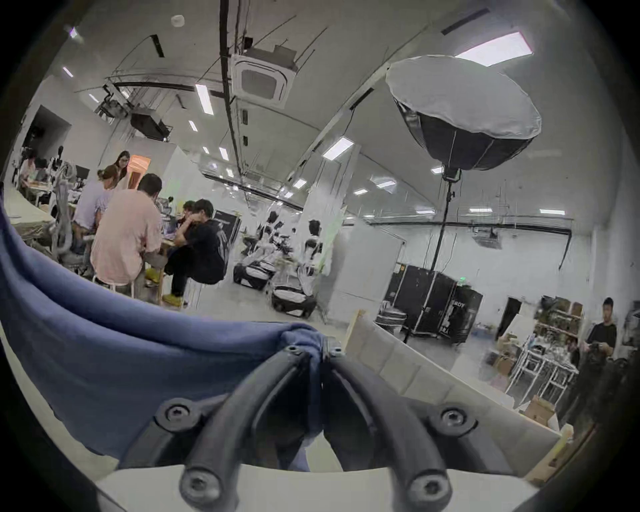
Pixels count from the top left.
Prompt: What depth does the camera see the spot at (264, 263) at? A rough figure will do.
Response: 135 inches

